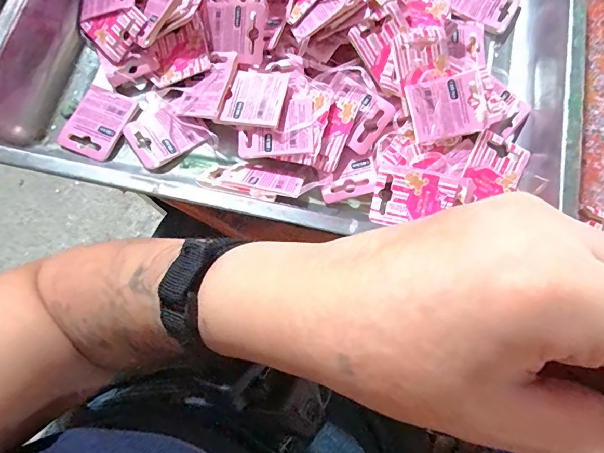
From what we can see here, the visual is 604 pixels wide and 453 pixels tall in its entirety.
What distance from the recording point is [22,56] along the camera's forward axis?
0.311 meters

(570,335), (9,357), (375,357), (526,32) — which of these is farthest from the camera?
(526,32)

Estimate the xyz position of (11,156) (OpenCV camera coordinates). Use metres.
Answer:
(-0.198, -0.048, 0.274)

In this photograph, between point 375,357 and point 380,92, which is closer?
point 375,357

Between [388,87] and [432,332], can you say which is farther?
[388,87]

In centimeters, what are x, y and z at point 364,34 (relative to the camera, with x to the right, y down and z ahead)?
(4.9, -15.0, 30.3)

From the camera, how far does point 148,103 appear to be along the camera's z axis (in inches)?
13.19

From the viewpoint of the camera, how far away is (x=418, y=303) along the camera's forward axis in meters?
0.106

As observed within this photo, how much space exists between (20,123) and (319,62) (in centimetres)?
23.7

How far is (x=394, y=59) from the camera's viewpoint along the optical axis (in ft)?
0.986

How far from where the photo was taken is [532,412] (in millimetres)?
106

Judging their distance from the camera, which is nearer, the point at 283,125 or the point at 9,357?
the point at 9,357

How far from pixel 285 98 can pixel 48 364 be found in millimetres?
230

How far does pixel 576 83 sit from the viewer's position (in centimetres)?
28.8

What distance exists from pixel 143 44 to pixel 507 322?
342 millimetres

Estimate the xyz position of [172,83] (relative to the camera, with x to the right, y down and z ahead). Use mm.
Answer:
(-108, -120, 331)

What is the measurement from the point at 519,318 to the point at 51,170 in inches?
11.72

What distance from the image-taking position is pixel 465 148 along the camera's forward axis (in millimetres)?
305

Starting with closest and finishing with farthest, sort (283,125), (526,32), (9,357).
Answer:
(9,357), (283,125), (526,32)

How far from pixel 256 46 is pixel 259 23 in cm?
1.7

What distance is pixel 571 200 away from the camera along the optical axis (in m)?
0.266

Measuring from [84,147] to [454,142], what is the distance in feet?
0.972

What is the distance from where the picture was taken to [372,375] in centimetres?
11.5
